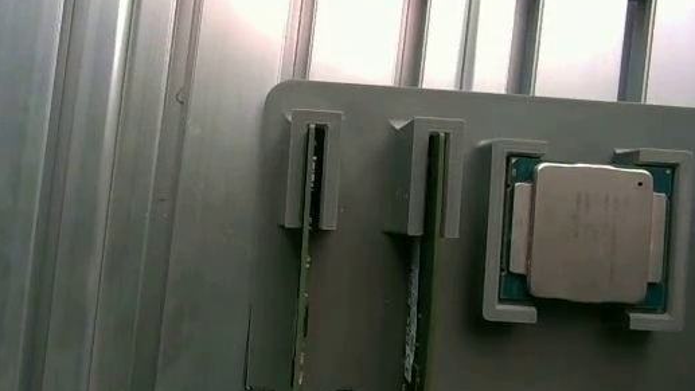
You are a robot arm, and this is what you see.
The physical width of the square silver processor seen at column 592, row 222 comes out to 3.8 centimeters.
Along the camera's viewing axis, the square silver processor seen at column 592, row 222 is 16.4 centimeters out.
